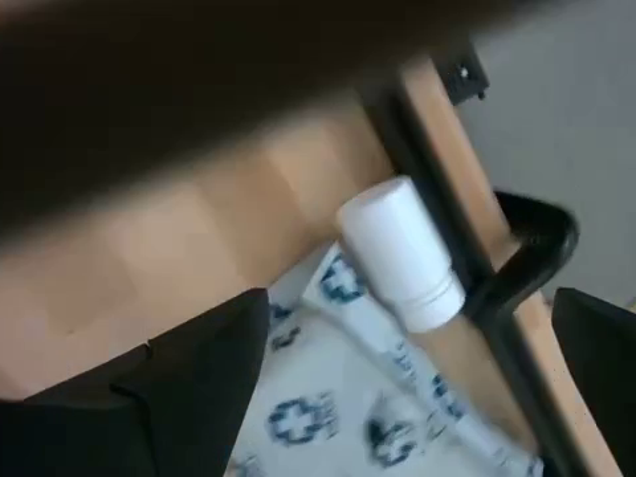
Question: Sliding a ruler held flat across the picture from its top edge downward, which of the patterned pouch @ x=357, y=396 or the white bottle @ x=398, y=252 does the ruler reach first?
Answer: the white bottle

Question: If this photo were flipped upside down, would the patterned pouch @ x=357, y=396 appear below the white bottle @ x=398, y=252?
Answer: no

